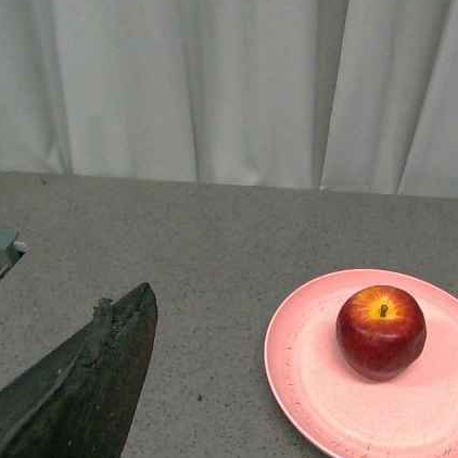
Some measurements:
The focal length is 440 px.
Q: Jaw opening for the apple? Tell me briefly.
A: I'd put it at 3.1 inches.
